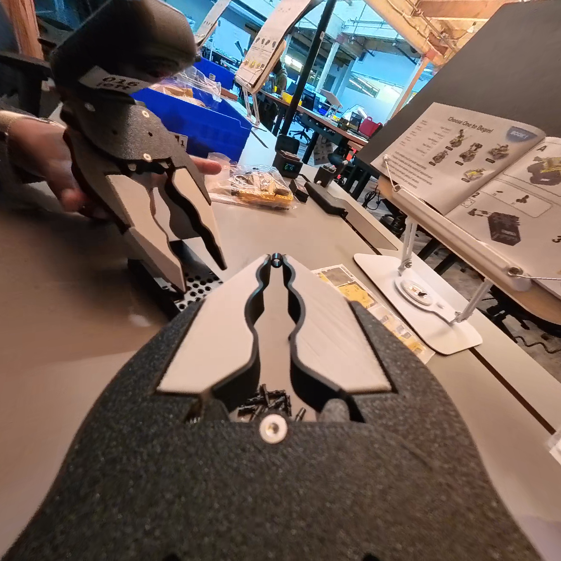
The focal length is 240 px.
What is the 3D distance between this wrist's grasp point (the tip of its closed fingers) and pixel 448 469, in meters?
0.12

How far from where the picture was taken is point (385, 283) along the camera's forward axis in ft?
1.39

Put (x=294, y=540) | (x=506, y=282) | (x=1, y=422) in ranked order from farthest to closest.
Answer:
(x=506, y=282) → (x=1, y=422) → (x=294, y=540)

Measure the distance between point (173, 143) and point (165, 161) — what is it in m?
0.02

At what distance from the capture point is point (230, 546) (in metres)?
0.04

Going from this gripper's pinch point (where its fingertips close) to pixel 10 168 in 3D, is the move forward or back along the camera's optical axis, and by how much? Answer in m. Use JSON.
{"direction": "forward", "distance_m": 0.066}

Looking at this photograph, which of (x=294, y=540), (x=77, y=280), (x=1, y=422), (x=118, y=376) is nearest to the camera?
(x=294, y=540)

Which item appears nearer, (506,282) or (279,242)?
(506,282)

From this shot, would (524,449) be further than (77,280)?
Yes

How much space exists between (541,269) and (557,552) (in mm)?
241

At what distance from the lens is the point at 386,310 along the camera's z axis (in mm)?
363

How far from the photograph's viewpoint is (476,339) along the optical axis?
39.9cm

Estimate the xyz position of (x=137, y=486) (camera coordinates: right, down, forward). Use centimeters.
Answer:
(-2.7, 3.8, 4.4)

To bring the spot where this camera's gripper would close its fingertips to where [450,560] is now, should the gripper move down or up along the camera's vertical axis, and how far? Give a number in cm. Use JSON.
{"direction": "down", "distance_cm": 5.8}

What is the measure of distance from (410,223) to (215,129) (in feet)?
1.36

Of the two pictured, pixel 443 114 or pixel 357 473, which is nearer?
pixel 357 473

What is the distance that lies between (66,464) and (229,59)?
6474mm

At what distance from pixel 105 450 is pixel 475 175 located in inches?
16.62

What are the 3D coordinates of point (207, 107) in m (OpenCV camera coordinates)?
(-0.185, -0.440, 0.597)

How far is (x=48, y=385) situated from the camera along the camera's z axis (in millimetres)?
148

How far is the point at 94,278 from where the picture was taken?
0.21 m

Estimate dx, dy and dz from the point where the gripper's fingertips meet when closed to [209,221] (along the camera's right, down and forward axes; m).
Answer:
(-0.070, -0.044, 0.080)

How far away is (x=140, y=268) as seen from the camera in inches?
8.69

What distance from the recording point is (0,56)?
66.4 cm

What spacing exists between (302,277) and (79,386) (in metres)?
0.16

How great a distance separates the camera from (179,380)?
0.07 m

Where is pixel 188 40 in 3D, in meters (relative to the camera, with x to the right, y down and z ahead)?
(-0.057, -0.148, 0.145)
